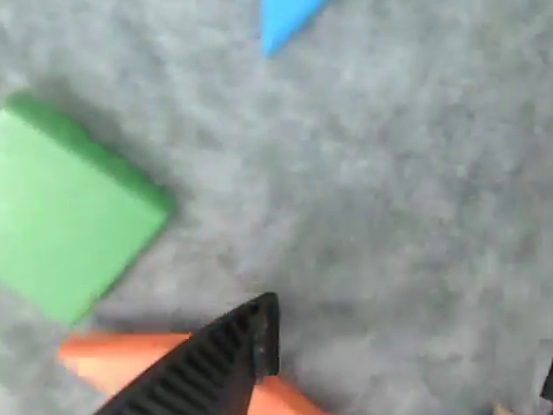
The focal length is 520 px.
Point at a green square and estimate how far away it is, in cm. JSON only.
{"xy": [42, 210], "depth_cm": 10.3}
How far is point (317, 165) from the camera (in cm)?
11.1
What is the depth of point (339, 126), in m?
0.108
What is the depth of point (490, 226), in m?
0.116
